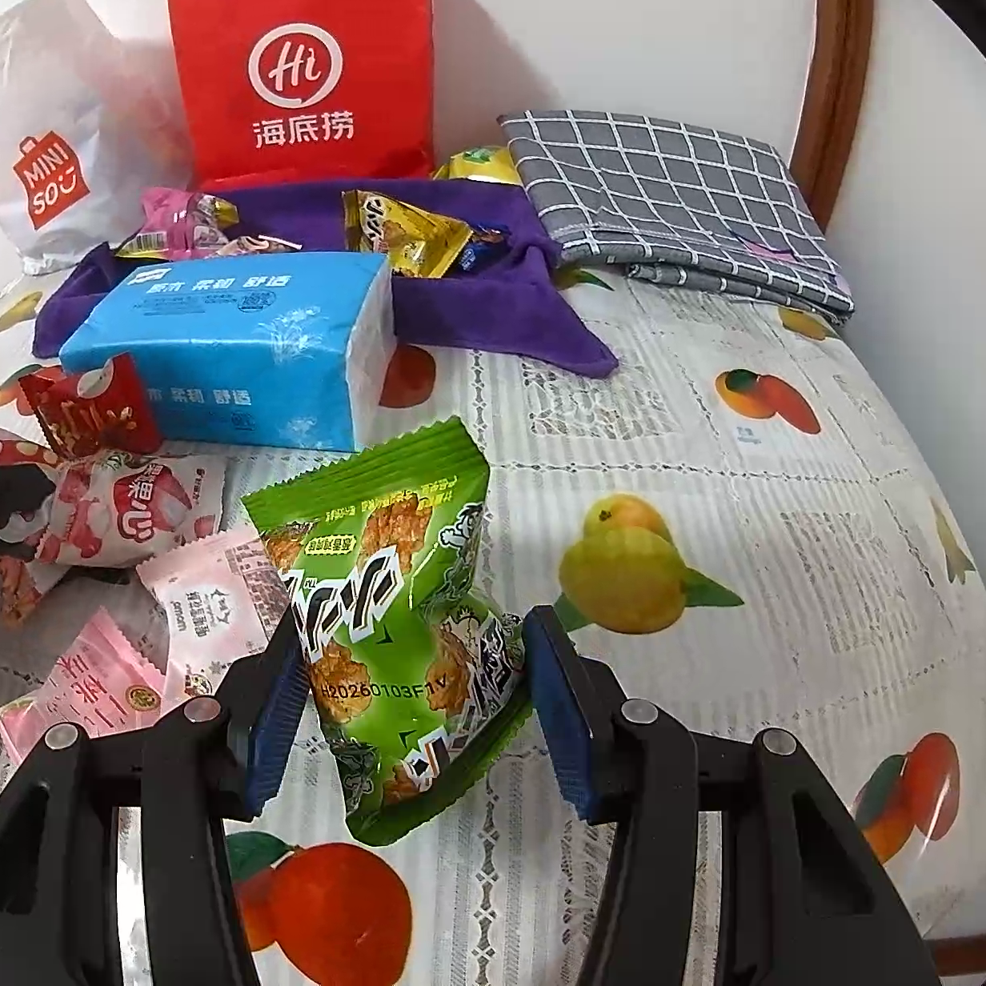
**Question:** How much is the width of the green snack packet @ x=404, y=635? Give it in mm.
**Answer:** About 39mm, judging by the image.

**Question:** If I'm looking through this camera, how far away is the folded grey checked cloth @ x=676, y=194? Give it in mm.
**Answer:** Somewhere near 359mm.

